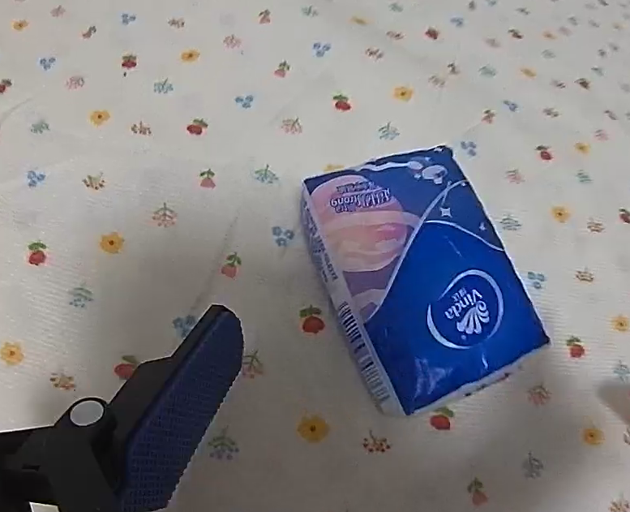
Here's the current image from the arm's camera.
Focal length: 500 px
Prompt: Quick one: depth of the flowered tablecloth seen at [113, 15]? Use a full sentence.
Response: Seen from the camera, the flowered tablecloth seen at [113, 15] lies at a depth of 19.0 centimetres.

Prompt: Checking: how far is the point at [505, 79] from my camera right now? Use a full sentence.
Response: The z-distance from the camera to the point at [505, 79] is 21.2 centimetres.

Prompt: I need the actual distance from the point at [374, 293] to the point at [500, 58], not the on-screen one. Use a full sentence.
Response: The actual distance between the point at [374, 293] and the point at [500, 58] is close to 15.7 centimetres.

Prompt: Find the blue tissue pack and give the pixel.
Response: [422, 283]

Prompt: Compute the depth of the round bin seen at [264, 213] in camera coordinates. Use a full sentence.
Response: This image doesn't seem to have a round bin in it.

